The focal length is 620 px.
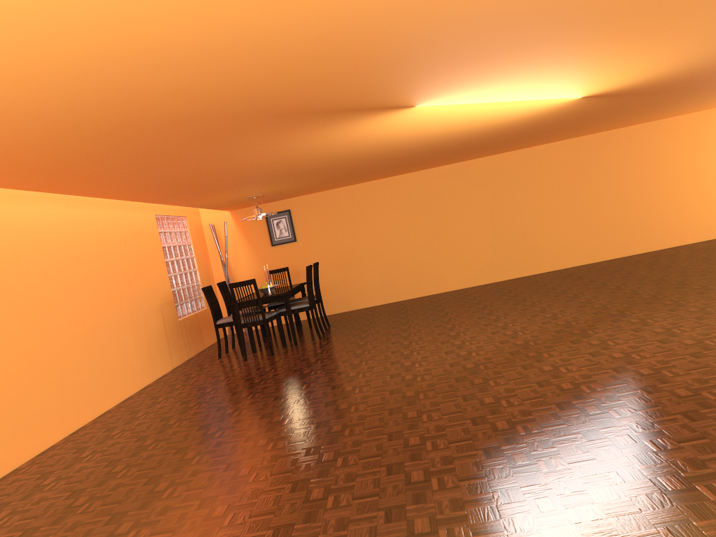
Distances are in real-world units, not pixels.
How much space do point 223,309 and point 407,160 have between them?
11.9 ft

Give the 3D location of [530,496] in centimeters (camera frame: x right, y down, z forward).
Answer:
(60, 79, 216)

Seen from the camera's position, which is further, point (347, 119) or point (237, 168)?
point (237, 168)

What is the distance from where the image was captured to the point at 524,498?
216 centimetres

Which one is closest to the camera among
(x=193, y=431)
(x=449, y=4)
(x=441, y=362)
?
(x=449, y=4)

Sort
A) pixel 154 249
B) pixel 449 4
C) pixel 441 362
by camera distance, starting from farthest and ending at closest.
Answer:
pixel 154 249, pixel 441 362, pixel 449 4

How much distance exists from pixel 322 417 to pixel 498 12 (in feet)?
7.89

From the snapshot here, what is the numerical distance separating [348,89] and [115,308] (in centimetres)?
368

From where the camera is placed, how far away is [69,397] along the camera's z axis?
4692 millimetres

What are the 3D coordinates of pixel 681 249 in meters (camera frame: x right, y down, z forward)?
(4.17, -0.25, 8.00)

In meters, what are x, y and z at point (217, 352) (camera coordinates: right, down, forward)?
(-1.66, 0.99, 7.34)

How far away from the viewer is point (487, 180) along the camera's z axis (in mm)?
8484

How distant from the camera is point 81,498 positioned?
3.12 meters

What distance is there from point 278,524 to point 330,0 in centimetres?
185

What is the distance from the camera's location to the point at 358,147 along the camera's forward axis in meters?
5.04

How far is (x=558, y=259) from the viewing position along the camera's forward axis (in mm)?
8497

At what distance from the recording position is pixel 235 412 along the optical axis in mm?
4235

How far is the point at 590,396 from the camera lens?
3.06 m

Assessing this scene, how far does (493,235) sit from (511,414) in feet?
18.8

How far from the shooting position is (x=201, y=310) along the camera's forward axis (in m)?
8.09

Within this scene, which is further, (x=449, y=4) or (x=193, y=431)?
(x=193, y=431)

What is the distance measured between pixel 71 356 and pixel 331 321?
3.69 m

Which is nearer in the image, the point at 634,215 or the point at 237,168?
the point at 237,168
